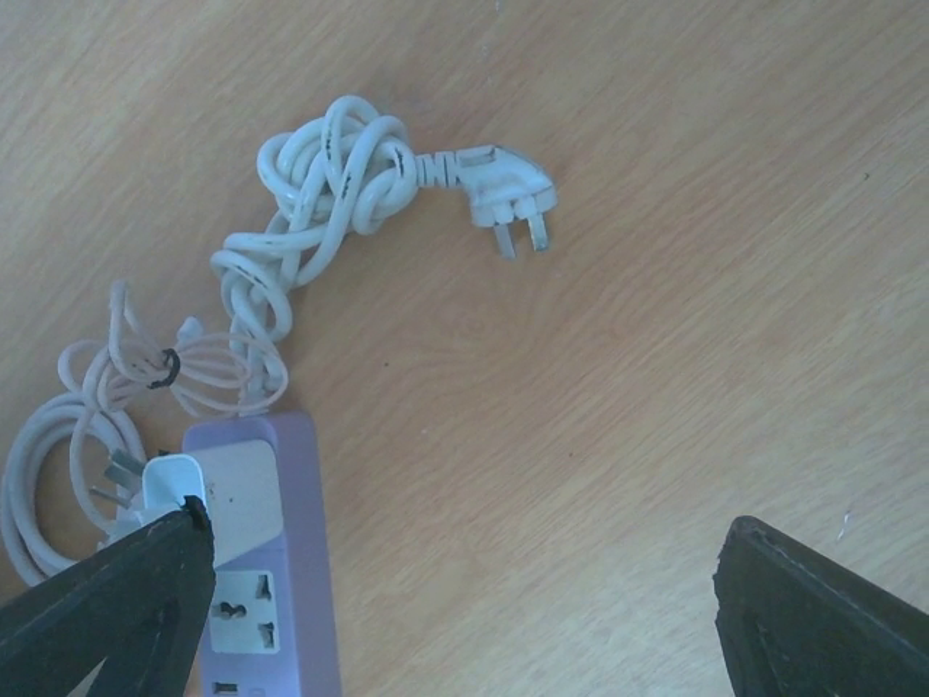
Prompt: Suppose the image is cut in two down the middle and only the right piece is saved. Is the purple power strip in the saved piece?
Response: no

Prompt: Does the left side of the frame lie nearer to the purple power strip than the right side does?
Response: yes

